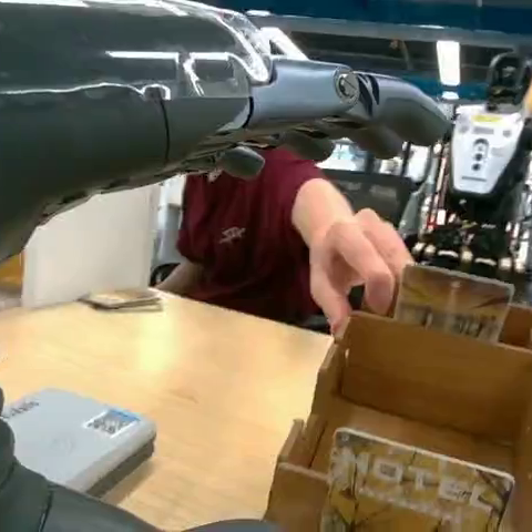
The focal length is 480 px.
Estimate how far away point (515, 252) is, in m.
1.970
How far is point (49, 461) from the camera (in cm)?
23.9
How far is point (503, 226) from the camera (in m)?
1.947
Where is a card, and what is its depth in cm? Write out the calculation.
Location: (402, 488)
Edge pixels: (329, 479), (507, 505)
Size in the image = √((507 - 329)² + (505 - 479)²) = 180 px
Physical size ≈ 5.8 cm
Depth = focal length · physical size / size in the image = 480 · 5.8 / 180 = 15.5 cm
